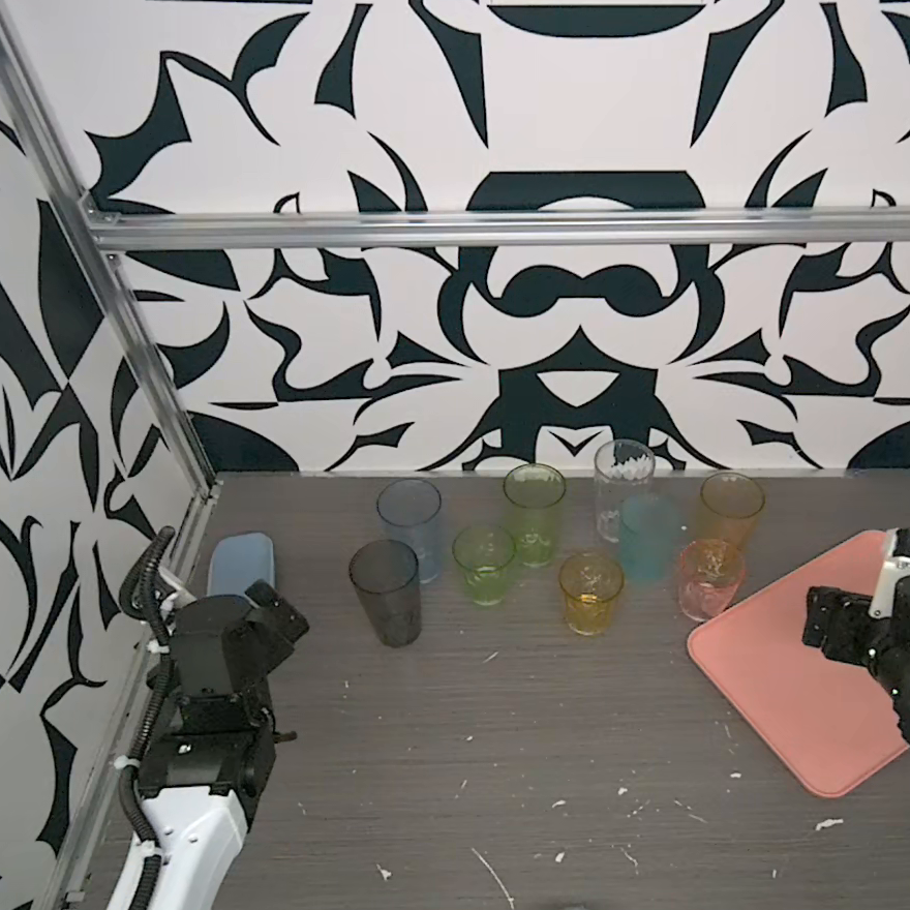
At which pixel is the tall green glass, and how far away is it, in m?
(534, 492), 1.039 m
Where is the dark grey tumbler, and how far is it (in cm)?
(385, 572), 95.4 cm
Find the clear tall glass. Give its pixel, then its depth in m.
(626, 472), 1.137 m
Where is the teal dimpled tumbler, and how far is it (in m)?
(651, 533), 1.069 m
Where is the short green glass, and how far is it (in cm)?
(475, 548), 105.2 cm
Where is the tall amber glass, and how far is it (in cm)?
(731, 504), 102.3 cm
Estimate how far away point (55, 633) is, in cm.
91.1
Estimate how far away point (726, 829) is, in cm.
88.9
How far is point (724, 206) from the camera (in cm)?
96.1
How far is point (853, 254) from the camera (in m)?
1.015
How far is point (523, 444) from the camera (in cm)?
124.0
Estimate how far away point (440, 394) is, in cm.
118.2
